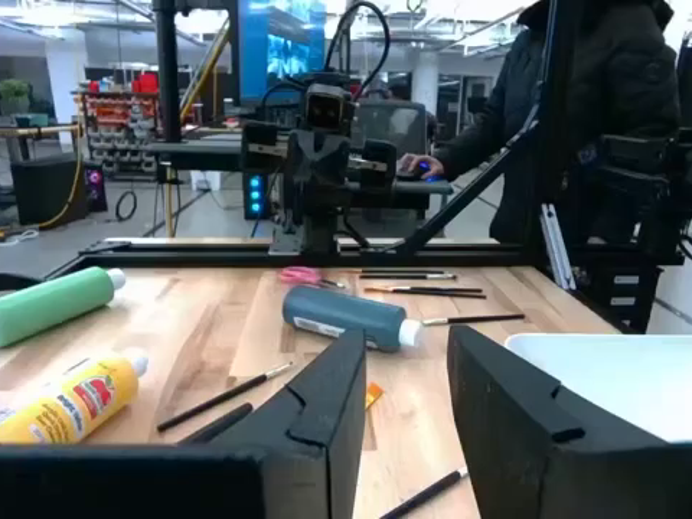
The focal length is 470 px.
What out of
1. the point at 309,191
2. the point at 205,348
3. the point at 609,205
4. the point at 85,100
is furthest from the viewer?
the point at 85,100

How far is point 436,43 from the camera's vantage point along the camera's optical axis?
4.12 metres

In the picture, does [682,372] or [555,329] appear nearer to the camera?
[682,372]

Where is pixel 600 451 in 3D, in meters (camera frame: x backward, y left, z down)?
(-0.049, -0.028, 0.021)

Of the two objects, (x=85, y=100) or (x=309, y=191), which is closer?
(x=309, y=191)

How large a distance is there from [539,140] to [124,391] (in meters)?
0.66

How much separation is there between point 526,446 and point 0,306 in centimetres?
56.8

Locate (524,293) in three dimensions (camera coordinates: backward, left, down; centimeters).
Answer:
(-65.4, -25.4, 4.8)

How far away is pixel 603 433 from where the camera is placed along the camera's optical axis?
0.192 feet

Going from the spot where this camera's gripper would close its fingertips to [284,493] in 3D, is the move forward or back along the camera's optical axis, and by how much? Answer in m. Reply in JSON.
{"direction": "back", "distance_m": 0.070}

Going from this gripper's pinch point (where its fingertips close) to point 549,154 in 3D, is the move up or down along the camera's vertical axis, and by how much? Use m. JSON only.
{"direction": "up", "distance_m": 0.185}

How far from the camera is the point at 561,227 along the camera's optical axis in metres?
0.81

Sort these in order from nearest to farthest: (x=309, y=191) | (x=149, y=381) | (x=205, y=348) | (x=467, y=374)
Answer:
1. (x=467, y=374)
2. (x=149, y=381)
3. (x=205, y=348)
4. (x=309, y=191)

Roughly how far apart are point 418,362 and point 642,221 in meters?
0.57

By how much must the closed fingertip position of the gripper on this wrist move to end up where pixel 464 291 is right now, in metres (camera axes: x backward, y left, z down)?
(-0.546, -0.154, 0.026)

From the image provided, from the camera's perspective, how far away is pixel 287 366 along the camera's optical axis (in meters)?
0.46

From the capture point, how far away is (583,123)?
81.4 centimetres

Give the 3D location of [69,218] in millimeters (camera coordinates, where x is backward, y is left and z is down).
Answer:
(-3979, 2300, -343)

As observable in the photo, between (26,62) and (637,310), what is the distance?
5.39 meters

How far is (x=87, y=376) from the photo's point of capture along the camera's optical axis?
35.8cm

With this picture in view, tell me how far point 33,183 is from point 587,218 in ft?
13.32

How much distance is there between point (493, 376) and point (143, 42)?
5.32 metres

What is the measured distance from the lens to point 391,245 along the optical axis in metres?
0.77

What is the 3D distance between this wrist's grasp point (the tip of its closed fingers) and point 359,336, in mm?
16

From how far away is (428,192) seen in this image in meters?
1.20

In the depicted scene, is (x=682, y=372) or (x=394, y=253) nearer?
(x=682, y=372)

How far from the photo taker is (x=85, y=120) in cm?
438.3
